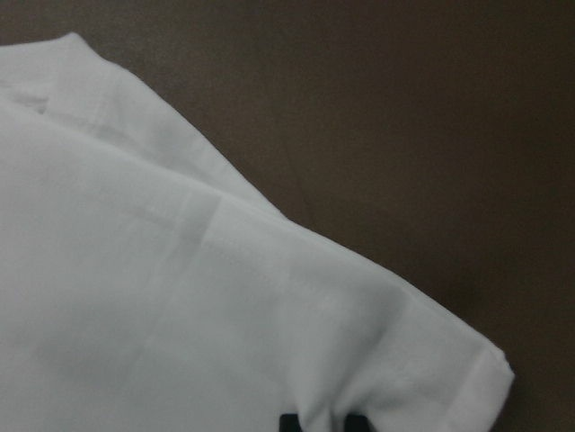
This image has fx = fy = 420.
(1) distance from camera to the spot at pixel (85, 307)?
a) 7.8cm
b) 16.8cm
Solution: b
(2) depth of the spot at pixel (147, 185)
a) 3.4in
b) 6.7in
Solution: b
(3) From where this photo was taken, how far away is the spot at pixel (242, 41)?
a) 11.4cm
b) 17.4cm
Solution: b
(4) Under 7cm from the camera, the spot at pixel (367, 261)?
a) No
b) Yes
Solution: a
